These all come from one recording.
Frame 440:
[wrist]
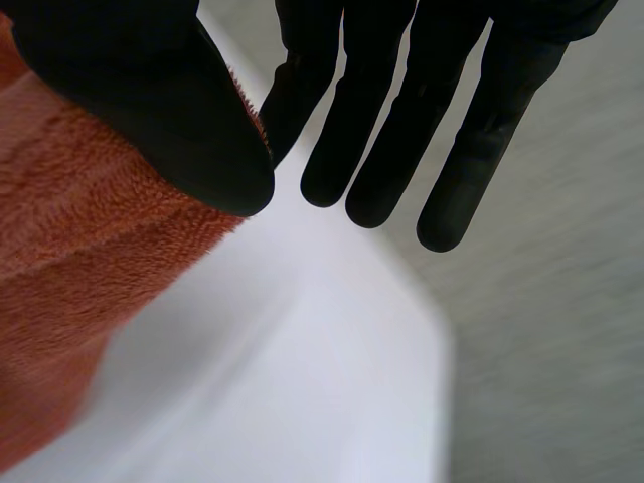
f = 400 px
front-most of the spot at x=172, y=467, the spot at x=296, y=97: spot at x=296, y=97
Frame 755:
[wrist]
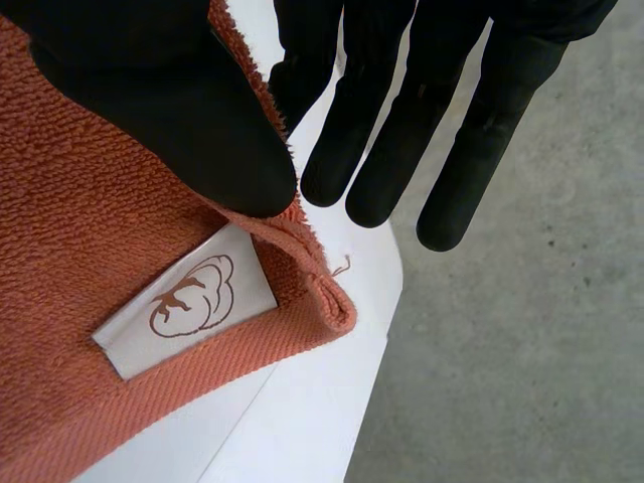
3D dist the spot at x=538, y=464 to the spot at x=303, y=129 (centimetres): 70.7
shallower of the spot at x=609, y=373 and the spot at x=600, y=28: spot at x=600, y=28
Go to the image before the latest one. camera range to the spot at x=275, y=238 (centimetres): 44.5
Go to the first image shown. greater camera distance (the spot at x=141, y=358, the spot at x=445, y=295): spot at x=445, y=295
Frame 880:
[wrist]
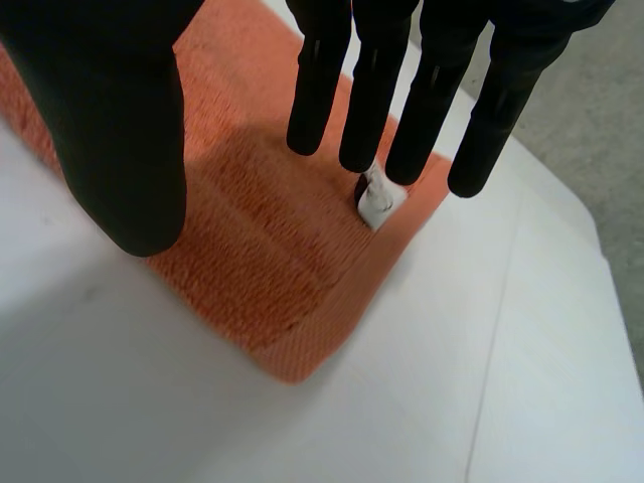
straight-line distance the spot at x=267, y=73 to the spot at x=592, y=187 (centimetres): 53.5
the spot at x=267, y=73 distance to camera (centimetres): 23.4
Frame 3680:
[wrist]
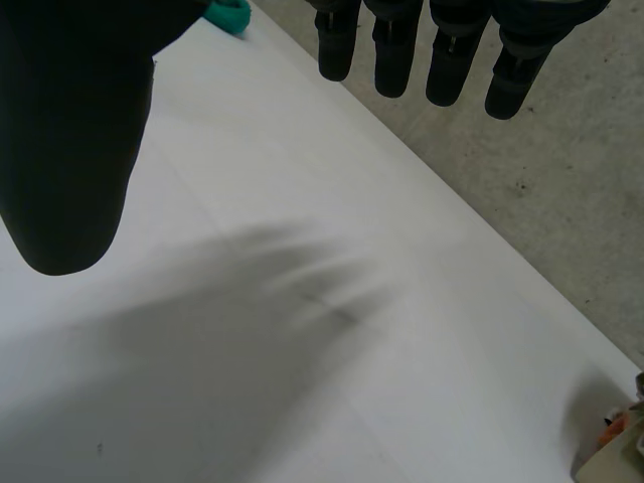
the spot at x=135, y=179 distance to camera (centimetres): 21.3
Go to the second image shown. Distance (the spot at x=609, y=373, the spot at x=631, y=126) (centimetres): 35.9
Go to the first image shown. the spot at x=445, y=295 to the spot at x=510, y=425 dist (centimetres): 27.1
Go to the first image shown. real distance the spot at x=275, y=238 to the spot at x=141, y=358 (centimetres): 21.7
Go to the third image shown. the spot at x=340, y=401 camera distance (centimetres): 13.6
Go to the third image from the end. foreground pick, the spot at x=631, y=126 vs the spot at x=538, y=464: spot at x=631, y=126
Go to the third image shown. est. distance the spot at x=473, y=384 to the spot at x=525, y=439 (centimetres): 3.3
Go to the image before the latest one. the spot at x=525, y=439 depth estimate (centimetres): 17.7
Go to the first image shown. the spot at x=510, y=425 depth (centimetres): 68.8
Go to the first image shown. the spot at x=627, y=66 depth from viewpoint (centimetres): 46.9
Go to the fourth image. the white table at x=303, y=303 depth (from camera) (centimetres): 22.1
